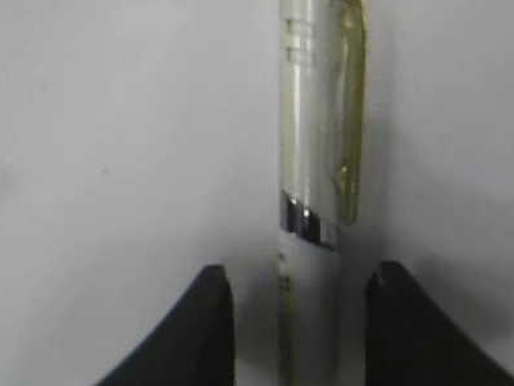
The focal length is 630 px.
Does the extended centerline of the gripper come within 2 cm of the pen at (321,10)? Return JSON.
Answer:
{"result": false}
